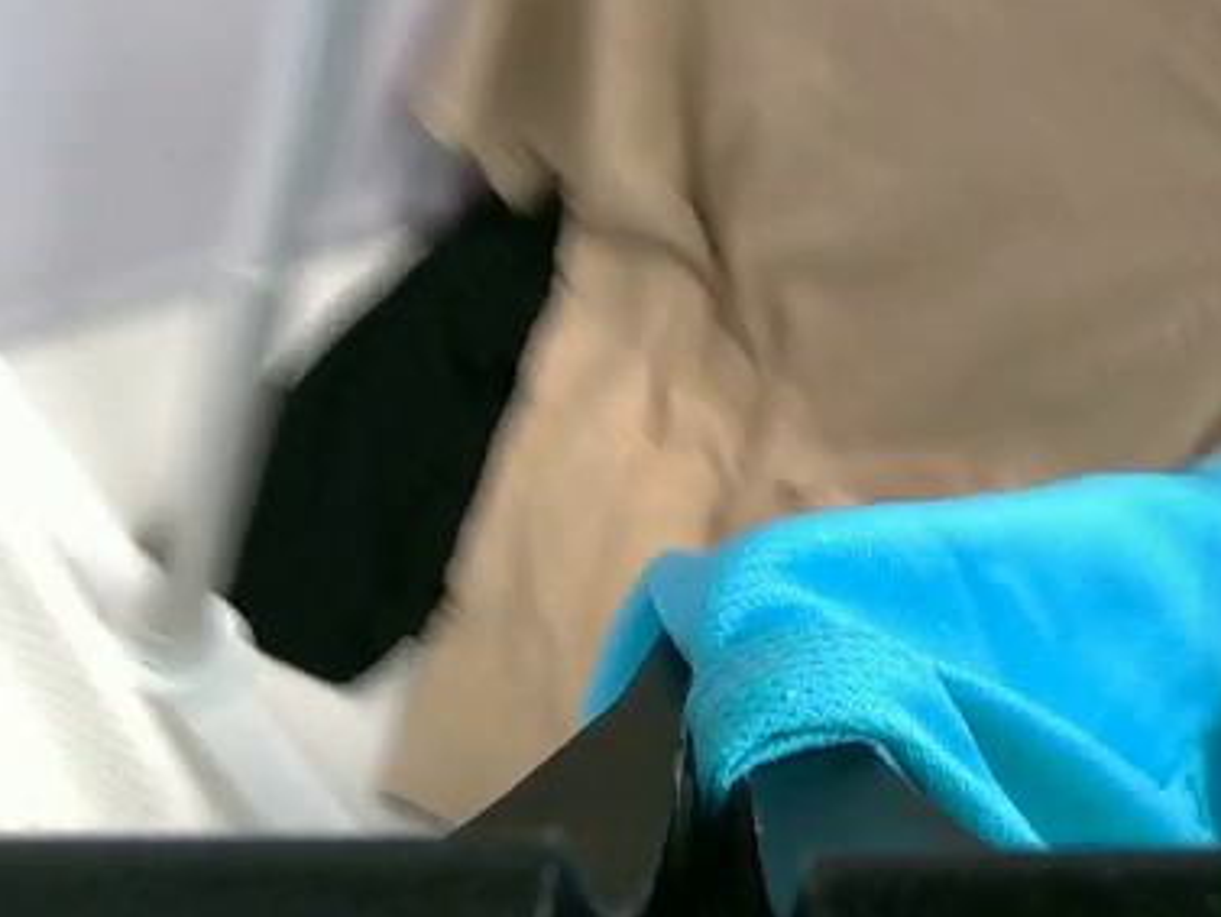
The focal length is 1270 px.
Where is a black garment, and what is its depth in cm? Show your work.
Pixel: (383, 435)
Edge pixels: (293, 389), (483, 456)
Size in pixels = √((483 - 293)² + (456 - 389)²) = 201 px
Real size ≈ 10.4 cm
Distance from the camera = focal length · real size / size in pixels = 1270 · 10.4 / 201 = 65.7 cm
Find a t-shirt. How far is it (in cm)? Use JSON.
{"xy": [953, 170], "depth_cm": 57.3}
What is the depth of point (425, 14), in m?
0.658
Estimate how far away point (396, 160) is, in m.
0.730
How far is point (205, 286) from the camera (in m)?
0.676
